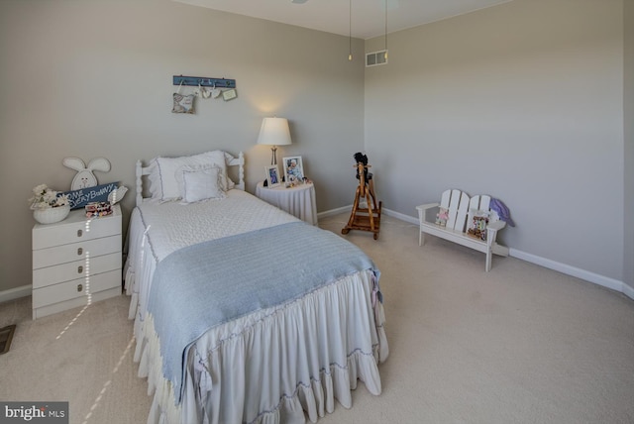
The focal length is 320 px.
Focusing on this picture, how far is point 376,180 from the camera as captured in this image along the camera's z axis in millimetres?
4836

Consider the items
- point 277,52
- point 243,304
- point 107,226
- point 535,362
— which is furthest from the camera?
point 277,52

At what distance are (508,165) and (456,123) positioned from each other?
772 millimetres

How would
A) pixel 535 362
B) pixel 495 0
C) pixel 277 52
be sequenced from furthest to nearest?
pixel 277 52 → pixel 495 0 → pixel 535 362

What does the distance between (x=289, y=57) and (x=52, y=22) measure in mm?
2223

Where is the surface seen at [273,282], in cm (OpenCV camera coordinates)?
(-20, 33, 150)

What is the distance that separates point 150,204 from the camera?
2863 millimetres

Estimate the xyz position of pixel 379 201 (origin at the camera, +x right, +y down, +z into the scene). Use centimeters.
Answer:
(88, -15, 451)

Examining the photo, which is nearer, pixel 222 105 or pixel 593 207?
pixel 593 207

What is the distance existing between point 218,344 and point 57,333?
168 centimetres

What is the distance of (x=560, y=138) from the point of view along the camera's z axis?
2.85 meters

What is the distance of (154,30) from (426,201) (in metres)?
3.48

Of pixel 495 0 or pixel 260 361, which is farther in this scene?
pixel 495 0

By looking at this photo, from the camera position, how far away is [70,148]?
2.68 m

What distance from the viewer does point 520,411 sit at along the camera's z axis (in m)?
1.58

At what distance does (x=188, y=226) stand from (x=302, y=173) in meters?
1.97

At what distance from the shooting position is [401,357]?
196cm

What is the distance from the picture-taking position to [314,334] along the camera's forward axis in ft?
5.01

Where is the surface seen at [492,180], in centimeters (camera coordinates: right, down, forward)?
(184, -33, 339)

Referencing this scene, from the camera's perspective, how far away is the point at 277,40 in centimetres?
371

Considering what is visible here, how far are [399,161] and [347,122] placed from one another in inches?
36.5

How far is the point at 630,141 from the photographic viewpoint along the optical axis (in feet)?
7.95
